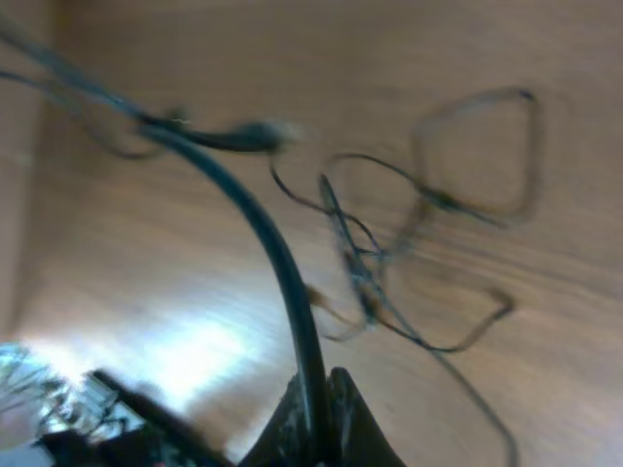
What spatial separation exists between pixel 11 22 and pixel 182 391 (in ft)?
2.575

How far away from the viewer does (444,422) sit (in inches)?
14.99

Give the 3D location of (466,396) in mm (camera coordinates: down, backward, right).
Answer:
(146, -371, 139)

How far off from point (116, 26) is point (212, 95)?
30.8 centimetres

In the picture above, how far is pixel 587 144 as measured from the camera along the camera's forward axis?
1.064 ft

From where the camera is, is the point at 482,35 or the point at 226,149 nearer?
the point at 482,35

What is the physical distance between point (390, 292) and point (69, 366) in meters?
0.658

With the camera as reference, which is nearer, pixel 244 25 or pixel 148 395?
pixel 244 25

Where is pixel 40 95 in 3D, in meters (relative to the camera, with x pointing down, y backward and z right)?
(-0.290, -0.896, -0.566)

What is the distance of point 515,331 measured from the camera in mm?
349

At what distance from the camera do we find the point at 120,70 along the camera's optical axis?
28.61 inches

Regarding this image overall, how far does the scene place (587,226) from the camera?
32.2 centimetres

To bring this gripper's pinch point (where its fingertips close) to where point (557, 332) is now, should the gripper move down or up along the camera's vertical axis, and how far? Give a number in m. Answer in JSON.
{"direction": "down", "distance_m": 0.046}

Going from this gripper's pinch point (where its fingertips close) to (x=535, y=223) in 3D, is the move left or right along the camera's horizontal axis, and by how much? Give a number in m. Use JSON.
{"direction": "right", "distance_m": 0.184}

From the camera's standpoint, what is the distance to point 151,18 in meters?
0.680

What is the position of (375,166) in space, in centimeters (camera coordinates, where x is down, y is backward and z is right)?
(-6.9, -43.3, 6.7)

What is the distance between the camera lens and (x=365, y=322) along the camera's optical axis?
1.420 ft

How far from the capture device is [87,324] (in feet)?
2.461

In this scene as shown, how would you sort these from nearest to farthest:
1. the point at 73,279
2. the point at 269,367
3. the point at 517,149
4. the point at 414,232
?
the point at 517,149 → the point at 414,232 → the point at 269,367 → the point at 73,279

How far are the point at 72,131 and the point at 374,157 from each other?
0.654 meters

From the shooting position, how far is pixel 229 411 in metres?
0.541

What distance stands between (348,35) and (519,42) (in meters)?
0.181

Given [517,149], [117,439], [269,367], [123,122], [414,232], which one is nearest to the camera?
[517,149]

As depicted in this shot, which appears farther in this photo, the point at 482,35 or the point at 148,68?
the point at 148,68

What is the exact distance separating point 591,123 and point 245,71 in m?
0.401

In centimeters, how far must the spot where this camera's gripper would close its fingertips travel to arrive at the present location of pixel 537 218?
31.3

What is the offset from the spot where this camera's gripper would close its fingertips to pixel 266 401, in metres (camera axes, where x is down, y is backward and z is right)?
(0.167, -0.411, -0.056)
